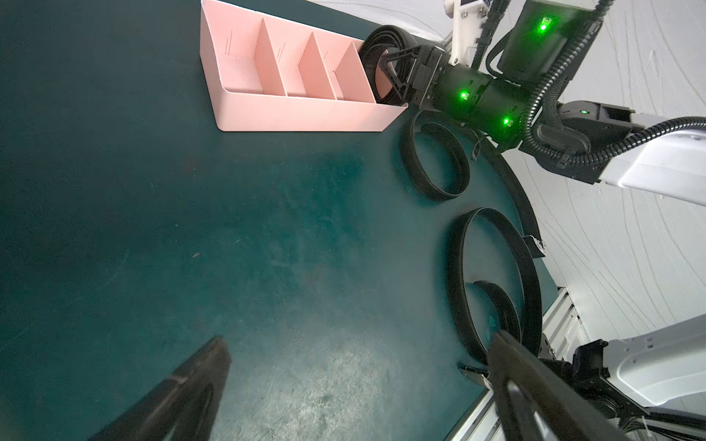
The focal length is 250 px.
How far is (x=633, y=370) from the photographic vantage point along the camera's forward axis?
319mm

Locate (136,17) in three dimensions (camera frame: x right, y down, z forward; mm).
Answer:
(-254, -221, 292)

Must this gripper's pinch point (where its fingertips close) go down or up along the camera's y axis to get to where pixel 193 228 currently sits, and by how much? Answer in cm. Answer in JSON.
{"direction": "up", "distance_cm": 3.8}

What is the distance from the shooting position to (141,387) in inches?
8.09

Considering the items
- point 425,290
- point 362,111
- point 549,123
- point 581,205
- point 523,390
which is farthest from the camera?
point 581,205

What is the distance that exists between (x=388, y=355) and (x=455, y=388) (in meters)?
0.13

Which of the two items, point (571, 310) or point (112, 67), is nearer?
point (112, 67)

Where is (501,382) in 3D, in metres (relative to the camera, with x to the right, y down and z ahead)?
(0.050, 0.052, 0.081)

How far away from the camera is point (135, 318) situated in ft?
0.71

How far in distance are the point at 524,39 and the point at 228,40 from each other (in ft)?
1.12

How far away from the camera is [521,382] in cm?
7.3

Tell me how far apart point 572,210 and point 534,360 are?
73.5 cm

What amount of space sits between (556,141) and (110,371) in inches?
17.58

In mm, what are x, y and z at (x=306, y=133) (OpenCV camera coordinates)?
(-66, -116, 370)

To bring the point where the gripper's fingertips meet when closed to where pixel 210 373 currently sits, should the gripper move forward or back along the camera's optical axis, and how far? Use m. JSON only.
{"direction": "back", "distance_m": 0.017}

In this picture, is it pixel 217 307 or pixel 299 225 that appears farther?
pixel 299 225

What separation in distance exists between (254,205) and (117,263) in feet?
0.43

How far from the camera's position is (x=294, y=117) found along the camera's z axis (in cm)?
32.8

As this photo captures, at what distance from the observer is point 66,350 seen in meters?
0.19

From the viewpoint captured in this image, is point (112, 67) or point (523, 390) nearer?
point (523, 390)

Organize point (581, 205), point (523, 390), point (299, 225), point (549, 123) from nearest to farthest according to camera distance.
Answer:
1. point (523, 390)
2. point (549, 123)
3. point (299, 225)
4. point (581, 205)

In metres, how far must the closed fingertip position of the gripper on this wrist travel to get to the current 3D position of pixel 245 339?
0.20

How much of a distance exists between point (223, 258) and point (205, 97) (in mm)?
191

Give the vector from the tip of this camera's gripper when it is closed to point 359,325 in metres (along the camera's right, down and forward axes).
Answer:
(0.011, 0.084, 0.228)

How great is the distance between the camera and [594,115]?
236 millimetres

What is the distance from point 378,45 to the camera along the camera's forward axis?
0.39 metres

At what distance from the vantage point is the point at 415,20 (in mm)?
610
